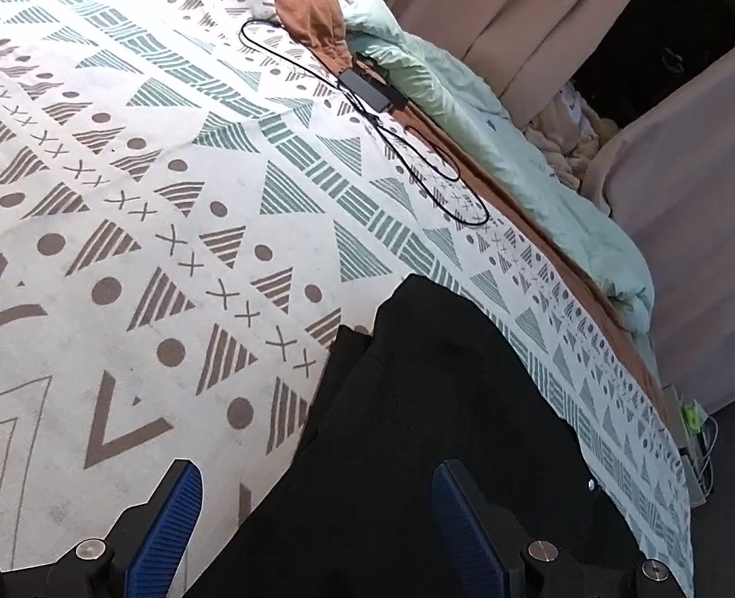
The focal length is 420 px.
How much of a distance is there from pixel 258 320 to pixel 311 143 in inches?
10.48

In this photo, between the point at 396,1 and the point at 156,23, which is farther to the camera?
the point at 396,1

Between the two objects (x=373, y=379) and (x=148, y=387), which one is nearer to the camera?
(x=148, y=387)

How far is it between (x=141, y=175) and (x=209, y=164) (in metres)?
0.065

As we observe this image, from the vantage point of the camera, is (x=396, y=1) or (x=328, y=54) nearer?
(x=328, y=54)

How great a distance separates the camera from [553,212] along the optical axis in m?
0.948

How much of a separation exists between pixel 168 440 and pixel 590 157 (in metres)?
1.501

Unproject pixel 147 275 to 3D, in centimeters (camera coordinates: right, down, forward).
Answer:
(-11.7, -1.6, 20.3)

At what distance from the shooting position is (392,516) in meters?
0.189

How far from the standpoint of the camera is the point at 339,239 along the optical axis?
1.183ft

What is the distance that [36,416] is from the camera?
126 millimetres

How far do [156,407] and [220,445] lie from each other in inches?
1.40

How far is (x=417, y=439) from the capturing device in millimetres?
228

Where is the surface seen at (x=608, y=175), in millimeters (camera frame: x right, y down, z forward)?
(842, -449, 1246)

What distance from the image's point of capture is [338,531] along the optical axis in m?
0.171

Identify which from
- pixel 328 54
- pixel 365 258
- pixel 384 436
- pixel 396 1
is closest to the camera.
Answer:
pixel 384 436

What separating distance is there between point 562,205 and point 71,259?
122.9 centimetres

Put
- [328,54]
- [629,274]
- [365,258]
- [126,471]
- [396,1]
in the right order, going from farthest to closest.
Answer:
1. [396,1]
2. [629,274]
3. [328,54]
4. [365,258]
5. [126,471]

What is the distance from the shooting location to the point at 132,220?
0.714 feet

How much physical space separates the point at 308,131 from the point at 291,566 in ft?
1.399

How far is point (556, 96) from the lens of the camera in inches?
45.78

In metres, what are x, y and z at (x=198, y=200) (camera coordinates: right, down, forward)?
(-0.114, -0.071, 0.268)

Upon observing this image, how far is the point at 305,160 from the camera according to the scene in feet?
1.340
